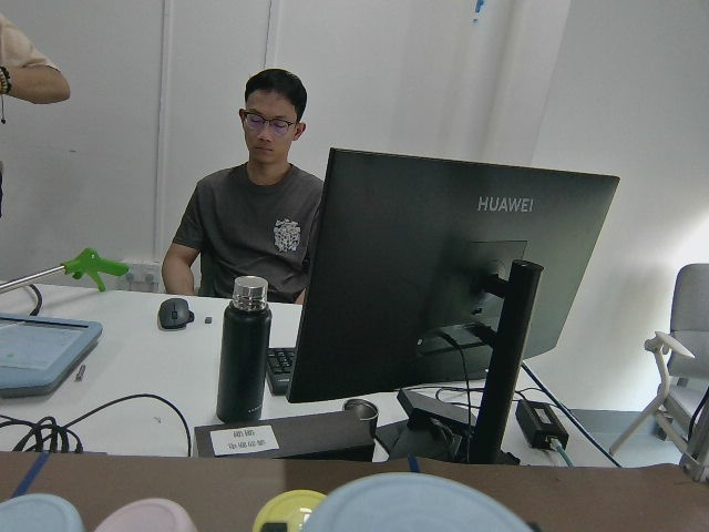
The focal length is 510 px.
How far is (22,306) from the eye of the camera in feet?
3.405

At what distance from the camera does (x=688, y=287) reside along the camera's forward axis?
1815mm

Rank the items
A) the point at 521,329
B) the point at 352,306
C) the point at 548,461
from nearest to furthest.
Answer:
the point at 352,306
the point at 521,329
the point at 548,461

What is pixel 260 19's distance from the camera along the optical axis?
7.032 feet

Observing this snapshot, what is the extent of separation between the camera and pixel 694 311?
1.819 metres

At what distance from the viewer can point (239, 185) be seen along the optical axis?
1.577m

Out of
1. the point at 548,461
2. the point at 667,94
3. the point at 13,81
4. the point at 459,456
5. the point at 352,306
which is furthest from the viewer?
the point at 667,94

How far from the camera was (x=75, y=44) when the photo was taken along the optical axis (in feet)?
6.773

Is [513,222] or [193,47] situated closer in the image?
[513,222]

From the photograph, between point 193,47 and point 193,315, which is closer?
point 193,315

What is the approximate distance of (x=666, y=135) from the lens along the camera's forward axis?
1.861 meters

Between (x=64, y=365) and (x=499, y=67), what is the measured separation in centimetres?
184.1

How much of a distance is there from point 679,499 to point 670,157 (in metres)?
1.645

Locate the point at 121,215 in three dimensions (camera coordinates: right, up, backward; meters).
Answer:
(-1.056, 0.219, -2.306)

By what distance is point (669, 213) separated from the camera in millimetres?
1970

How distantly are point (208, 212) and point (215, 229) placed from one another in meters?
0.058

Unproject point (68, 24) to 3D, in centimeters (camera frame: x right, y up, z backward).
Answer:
(-115.0, 95.7, -203.8)

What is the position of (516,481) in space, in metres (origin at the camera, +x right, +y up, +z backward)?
(0.189, -0.255, -0.602)

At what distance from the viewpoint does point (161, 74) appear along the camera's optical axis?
2.147 m

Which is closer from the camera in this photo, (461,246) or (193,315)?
(461,246)

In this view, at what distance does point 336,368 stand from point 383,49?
1.958 m

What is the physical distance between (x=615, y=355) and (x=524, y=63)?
1.242m

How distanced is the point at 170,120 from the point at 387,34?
3.333 ft
